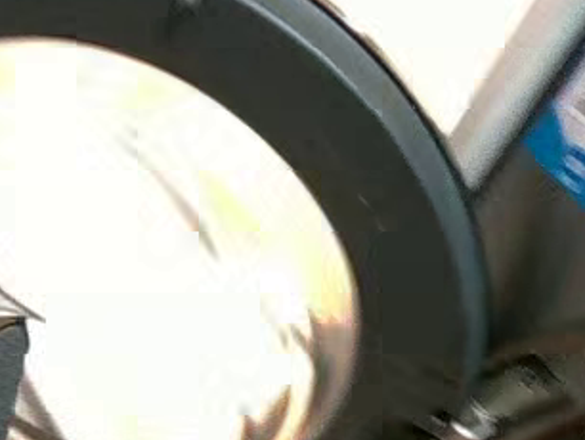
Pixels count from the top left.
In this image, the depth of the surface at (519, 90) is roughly 38.0 cm.
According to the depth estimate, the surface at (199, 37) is 31.7 cm from the camera.
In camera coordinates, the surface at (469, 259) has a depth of 34.8 cm.
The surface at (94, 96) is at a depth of 33.0 cm.
